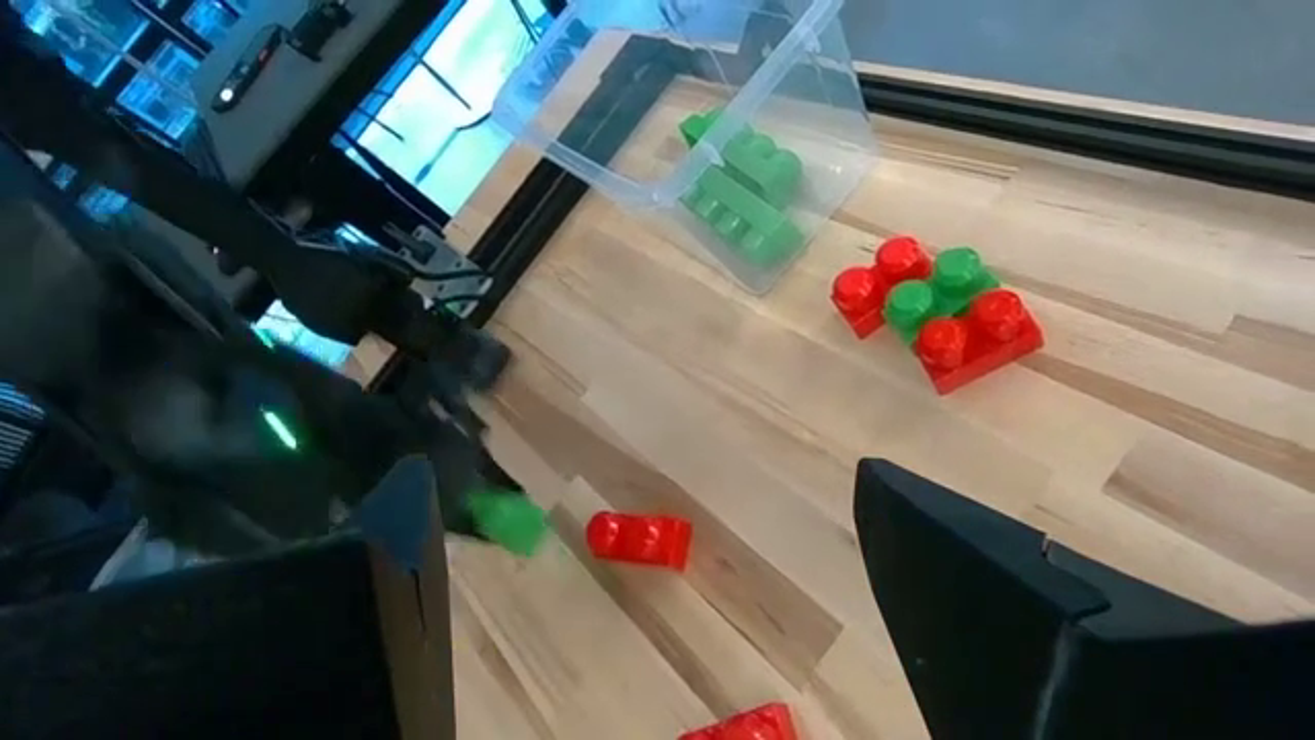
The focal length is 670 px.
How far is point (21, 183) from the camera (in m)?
0.294
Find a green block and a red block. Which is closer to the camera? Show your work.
Green block: at (919, 301), depth ≈ 39.0 cm
Red block: at (627, 537), depth ≈ 43.1 cm
Comparison: 39.0 < 43.1
Closer to the camera: green block
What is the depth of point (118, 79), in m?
2.563
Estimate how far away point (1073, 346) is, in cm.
36.9
